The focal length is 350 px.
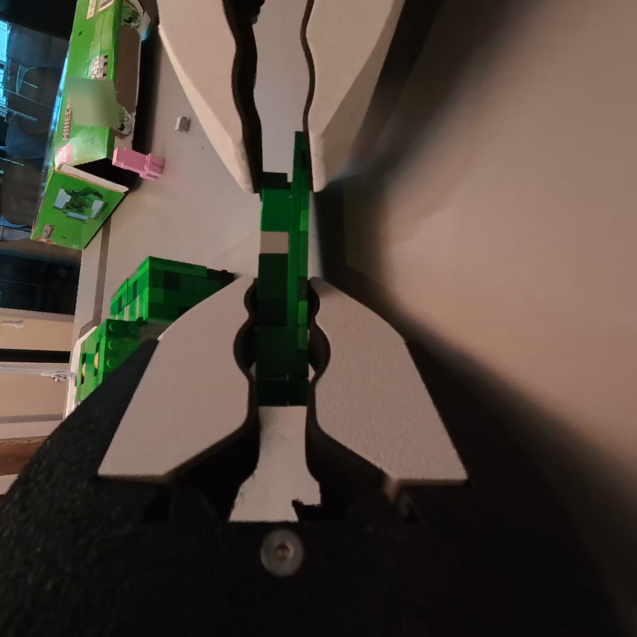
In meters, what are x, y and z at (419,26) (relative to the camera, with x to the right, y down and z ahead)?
(0.035, -0.104, 0.126)

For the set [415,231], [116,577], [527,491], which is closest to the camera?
[116,577]

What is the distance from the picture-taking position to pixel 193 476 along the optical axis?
6.3 centimetres

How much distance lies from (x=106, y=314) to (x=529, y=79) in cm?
43.6

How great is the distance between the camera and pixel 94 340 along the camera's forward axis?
15.8cm

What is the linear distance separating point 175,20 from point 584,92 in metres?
0.110

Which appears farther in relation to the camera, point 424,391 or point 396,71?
point 396,71

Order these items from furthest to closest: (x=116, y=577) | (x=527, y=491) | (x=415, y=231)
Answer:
(x=415, y=231) > (x=527, y=491) > (x=116, y=577)

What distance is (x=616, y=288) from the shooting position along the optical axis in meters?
0.084

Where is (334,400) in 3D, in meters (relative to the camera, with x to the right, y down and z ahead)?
(0.003, 0.018, 0.079)

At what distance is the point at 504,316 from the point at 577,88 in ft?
0.190

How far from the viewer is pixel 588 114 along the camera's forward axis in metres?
0.090

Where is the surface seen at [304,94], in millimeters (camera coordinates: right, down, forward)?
(-8, -110, 170)

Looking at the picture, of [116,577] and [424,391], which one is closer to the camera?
[116,577]

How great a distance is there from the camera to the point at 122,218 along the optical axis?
0.394m

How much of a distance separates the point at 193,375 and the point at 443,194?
0.300 feet

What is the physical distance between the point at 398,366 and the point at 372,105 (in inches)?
4.19

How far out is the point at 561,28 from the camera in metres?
0.096

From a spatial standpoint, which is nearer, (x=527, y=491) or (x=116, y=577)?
(x=116, y=577)

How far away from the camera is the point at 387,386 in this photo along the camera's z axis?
8.4 cm

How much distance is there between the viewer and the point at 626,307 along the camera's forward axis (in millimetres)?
83

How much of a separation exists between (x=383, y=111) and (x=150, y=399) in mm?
128

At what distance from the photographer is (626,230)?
8.4 cm
